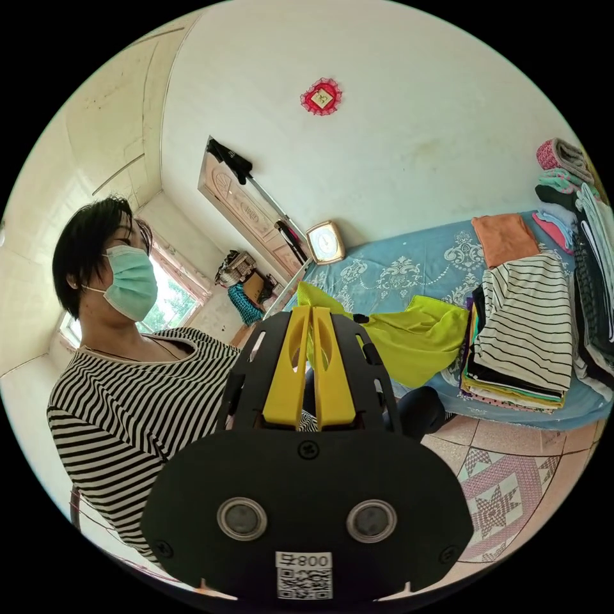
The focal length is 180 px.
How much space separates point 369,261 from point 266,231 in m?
1.683

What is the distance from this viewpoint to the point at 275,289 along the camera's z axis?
329.1cm

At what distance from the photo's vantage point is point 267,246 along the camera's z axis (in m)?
2.705

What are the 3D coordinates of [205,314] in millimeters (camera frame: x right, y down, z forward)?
(-2228, 63, 3530)

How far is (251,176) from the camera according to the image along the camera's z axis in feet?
5.030

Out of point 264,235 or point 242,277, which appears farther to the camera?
point 242,277

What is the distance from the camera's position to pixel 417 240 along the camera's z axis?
3.431 ft

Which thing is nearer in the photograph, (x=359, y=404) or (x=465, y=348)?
(x=359, y=404)

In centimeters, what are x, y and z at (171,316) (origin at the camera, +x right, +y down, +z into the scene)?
(-297.0, 9.1, 321.6)

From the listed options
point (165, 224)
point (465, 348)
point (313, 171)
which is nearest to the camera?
point (465, 348)

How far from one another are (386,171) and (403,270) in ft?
2.278

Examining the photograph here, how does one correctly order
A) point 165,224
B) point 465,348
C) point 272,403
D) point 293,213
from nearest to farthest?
point 272,403, point 465,348, point 293,213, point 165,224

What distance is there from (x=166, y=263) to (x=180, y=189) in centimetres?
149.6

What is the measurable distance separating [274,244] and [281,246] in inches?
5.99

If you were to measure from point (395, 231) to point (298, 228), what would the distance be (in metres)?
1.073

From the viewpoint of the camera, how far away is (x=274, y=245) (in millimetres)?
2555

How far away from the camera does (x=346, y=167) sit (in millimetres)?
1035

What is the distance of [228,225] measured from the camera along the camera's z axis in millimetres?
2615

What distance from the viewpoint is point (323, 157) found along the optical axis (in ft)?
3.451

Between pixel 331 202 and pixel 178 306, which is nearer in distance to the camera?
pixel 331 202

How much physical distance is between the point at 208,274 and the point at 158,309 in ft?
4.474

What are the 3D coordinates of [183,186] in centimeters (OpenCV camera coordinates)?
(-219.3, -222.3, 223.2)

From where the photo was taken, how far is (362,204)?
4.050 feet
